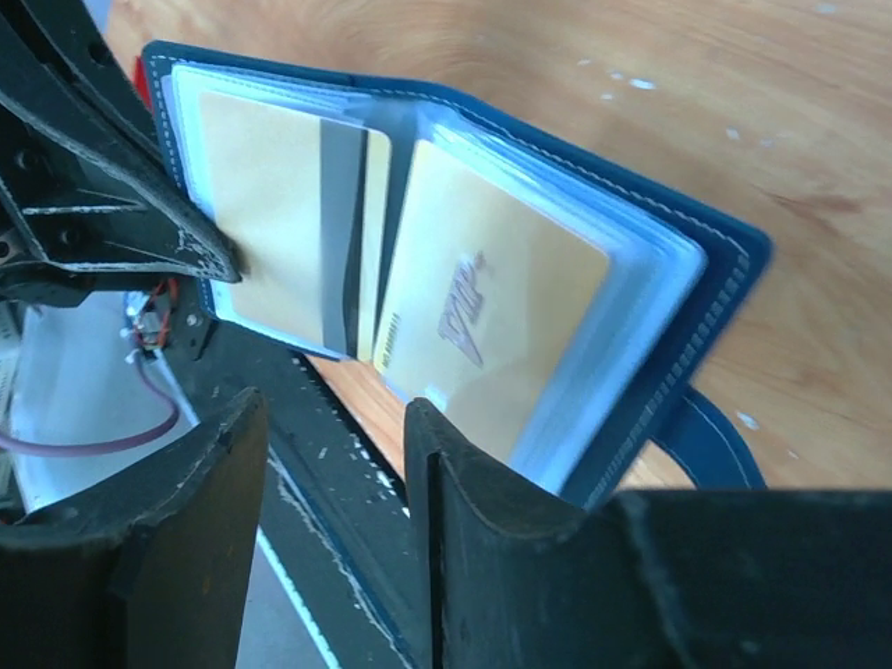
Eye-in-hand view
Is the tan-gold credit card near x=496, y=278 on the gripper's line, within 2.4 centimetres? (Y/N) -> N
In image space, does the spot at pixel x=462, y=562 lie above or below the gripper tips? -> below
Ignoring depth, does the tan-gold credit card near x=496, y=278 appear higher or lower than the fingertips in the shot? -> higher
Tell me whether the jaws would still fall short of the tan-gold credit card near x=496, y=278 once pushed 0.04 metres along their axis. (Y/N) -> N
